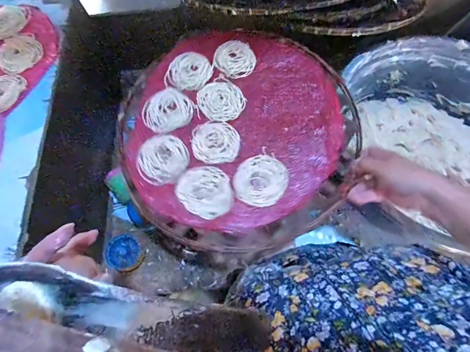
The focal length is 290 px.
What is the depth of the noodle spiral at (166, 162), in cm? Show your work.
Edge pixels: (136, 160), (189, 160)
Actual size ≈ 8.2 cm
Size in the image = 189 - 136 = 53 px
Distance from the camera = focal length · actual size / size in the image = 290 · 8.2 / 53 = 44.9 cm
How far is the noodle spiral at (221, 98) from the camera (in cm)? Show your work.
Edge pixels: (196, 100), (246, 100)
Actual size ≈ 8.4 cm
Size in the image = 246 - 196 = 50 px
Distance from the camera = focal length · actual size / size in the image = 290 · 8.4 / 50 = 48.7 cm
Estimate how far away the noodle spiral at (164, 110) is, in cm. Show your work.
Edge pixels: (142, 111), (194, 111)
Actual size ≈ 8.7 cm
Size in the image = 194 - 142 = 52 px
Distance from the camera = focal length · actual size / size in the image = 290 · 8.7 / 52 = 48.5 cm
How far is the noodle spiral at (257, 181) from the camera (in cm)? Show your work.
Edge pixels: (232, 181), (288, 181)
Actual size ≈ 8.4 cm
Size in the image = 288 - 232 = 56 px
Distance from the camera = focal length · actual size / size in the image = 290 · 8.4 / 56 = 43.5 cm
